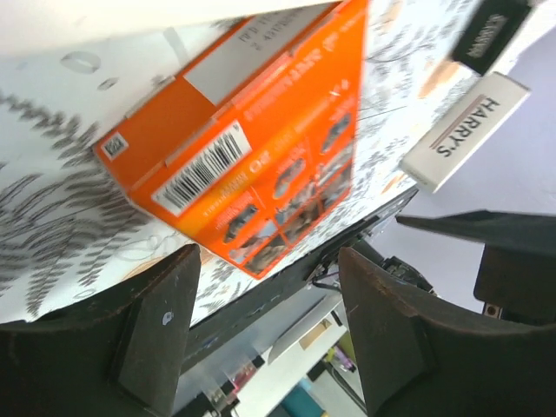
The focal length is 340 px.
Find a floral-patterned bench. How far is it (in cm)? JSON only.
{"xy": [52, 217], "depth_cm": 11.2}
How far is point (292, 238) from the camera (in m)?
0.232
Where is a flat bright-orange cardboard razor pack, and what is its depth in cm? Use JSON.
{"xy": [261, 157], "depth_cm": 12.9}
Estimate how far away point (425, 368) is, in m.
0.066
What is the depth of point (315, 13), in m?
0.105
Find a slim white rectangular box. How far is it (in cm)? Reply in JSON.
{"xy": [465, 130], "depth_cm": 42.2}
